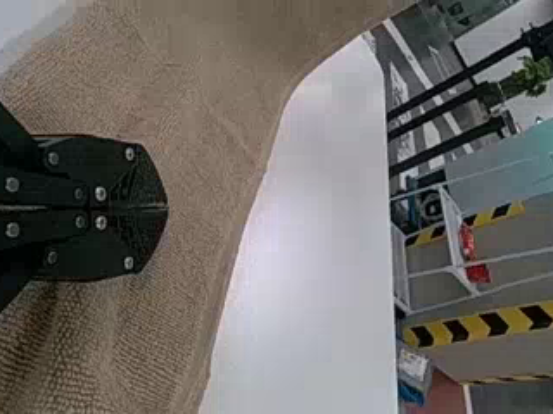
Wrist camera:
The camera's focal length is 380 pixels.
Looking at this photo, is the point at column 406, row 68 or the point at column 439, row 49 farther from where the picture was taken? -> The point at column 439, row 49
Could you estimate how far the point at column 237, row 211 is from the camera? -> 0.27 m
how far away is the point at column 500, row 319 from the camera in this shot -> 1.80 m
Which is closer: the point at column 484, row 292, the point at column 286, row 268? -> The point at column 286, row 268
Give me the depth of the point at column 273, row 304. -> 0.27 m
